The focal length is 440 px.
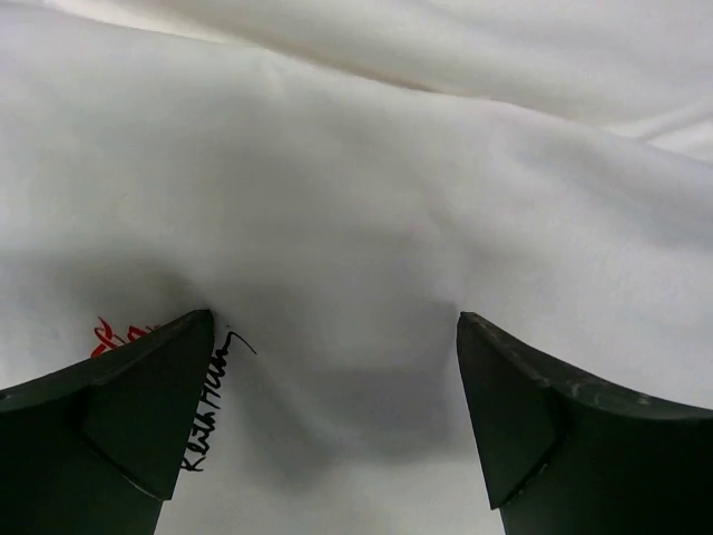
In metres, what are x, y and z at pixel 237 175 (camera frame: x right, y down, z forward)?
(-0.035, -0.031, 0.140)

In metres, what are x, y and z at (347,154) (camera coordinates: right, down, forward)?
(0.000, -0.038, 0.141)

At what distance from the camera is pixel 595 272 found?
159 mm

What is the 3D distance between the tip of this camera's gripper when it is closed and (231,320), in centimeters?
3.5

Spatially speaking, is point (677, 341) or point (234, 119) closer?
point (234, 119)

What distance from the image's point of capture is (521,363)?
95 millimetres

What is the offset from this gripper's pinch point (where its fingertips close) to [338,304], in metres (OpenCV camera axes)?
(0.002, -0.005, 0.001)

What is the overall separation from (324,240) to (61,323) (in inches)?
3.65

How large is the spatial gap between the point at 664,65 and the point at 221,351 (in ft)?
0.586

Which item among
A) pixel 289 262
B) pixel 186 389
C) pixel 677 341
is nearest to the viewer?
pixel 186 389

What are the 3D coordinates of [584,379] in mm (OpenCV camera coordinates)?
(47, 21, 86)

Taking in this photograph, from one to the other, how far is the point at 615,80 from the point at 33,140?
0.186 m

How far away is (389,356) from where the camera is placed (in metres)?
0.156

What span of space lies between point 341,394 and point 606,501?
10.3cm

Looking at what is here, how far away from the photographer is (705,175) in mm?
156

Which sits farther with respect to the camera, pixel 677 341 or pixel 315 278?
pixel 677 341

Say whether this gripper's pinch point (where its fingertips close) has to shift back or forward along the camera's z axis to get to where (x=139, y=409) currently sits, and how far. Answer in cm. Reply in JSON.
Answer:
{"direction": "back", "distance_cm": 5.0}

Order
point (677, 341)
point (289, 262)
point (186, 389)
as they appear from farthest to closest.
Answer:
point (677, 341)
point (289, 262)
point (186, 389)

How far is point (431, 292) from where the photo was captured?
0.152 meters

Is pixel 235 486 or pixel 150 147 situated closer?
pixel 150 147

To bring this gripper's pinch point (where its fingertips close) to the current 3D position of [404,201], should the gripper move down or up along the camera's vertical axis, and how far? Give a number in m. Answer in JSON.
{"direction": "up", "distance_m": 0.040}

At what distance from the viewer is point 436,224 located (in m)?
0.147

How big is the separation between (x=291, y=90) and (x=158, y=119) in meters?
0.042

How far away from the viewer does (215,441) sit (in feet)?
0.526

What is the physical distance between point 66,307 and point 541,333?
166 mm

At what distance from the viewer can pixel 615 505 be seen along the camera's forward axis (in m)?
0.063

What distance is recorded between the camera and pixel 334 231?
0.476 feet
